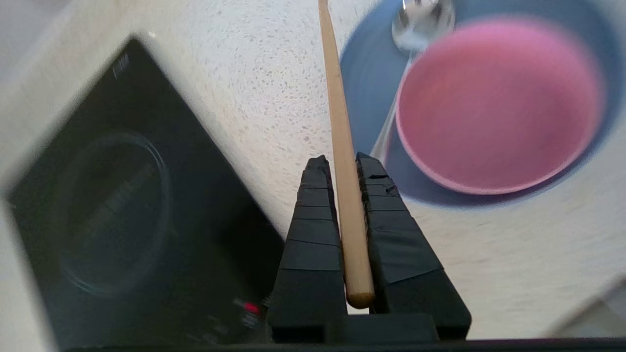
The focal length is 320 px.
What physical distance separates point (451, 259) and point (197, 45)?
0.356 meters

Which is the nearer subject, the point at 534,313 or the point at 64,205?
the point at 534,313

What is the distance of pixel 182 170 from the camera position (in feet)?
1.145

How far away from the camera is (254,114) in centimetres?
33.1

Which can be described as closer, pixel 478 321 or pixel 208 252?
pixel 478 321

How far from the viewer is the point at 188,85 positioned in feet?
1.224

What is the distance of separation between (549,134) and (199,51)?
0.356 meters

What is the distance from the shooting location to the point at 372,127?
0.273 m

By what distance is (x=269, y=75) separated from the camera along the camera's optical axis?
0.333 meters

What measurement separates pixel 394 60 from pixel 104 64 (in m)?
0.397

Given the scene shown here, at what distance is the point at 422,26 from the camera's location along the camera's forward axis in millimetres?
261

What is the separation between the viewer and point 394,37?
276 millimetres

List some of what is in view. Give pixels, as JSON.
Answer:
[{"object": "light wooden chopstick", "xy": [345, 161]}, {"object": "pink bowl", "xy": [496, 105]}]

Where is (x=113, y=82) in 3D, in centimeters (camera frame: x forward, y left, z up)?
(42.2, 26.7, 12.9)

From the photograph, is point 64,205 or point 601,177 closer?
point 601,177

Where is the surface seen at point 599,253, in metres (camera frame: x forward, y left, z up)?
(0.209, -0.189, -0.049)

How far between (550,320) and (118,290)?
15.84 inches

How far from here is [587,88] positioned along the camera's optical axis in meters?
0.178
